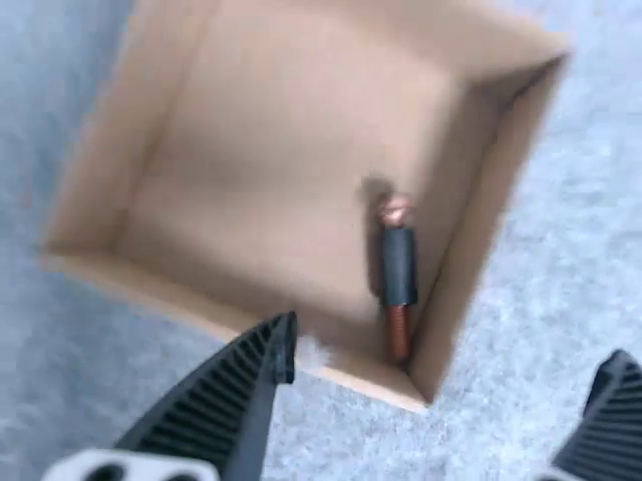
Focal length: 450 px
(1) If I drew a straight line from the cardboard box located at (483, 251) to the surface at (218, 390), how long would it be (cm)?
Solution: about 12.5 cm
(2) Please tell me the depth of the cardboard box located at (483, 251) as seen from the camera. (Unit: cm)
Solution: about 18.1 cm
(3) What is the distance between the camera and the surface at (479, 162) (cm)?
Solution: about 22.3 cm
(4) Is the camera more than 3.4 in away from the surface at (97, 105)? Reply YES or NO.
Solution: YES
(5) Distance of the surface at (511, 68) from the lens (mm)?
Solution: about 208 mm
